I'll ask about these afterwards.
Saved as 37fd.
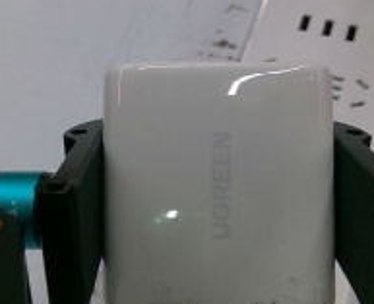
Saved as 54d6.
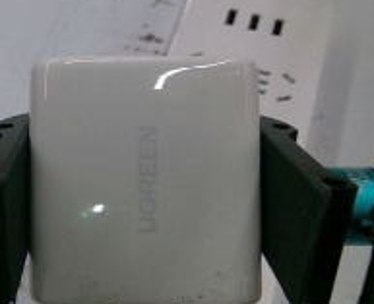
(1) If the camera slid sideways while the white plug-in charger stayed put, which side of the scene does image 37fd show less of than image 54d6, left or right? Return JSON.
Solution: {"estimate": "right"}
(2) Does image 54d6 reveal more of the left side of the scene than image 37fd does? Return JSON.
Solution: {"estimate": "no"}
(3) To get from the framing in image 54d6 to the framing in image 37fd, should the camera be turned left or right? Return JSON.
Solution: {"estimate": "left"}
